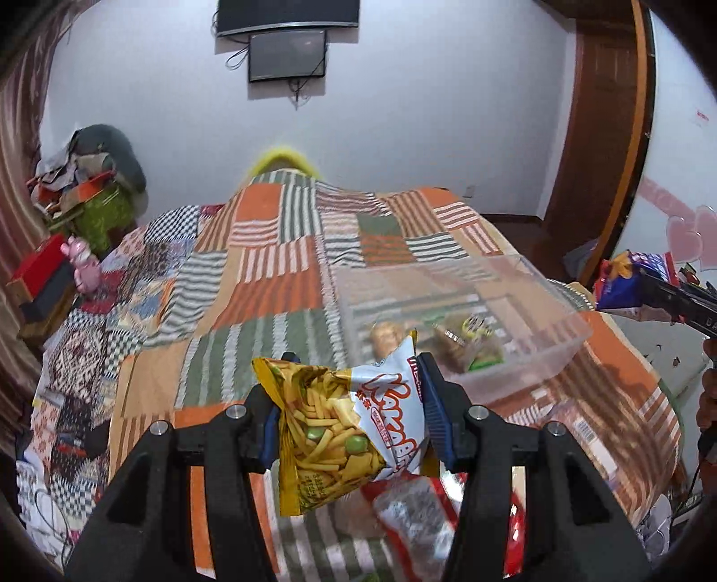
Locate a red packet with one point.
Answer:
[430,523]

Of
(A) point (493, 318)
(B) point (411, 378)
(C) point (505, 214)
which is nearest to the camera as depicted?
(B) point (411, 378)

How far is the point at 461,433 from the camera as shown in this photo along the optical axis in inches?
2.62

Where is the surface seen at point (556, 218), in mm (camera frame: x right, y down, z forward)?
(1656, -607, 1836)

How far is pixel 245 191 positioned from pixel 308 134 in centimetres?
85.0

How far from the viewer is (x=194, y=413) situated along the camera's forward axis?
0.801 ft

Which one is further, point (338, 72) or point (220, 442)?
point (338, 72)

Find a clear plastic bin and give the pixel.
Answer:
(457, 323)

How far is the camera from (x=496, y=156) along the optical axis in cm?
165.2

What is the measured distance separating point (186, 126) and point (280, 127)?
0.553 meters

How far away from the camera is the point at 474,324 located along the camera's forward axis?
273 mm

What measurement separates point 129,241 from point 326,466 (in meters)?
1.190

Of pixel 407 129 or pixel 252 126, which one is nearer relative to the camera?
pixel 252 126

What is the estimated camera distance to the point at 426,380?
3.64 inches

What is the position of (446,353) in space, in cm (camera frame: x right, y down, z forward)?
(9.2, 6.7, 28.1)

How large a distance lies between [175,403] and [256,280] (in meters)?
0.302

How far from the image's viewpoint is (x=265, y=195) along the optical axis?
0.714 meters

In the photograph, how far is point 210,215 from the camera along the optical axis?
0.860 m

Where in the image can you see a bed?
(286, 278)

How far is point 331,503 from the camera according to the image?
18.1cm
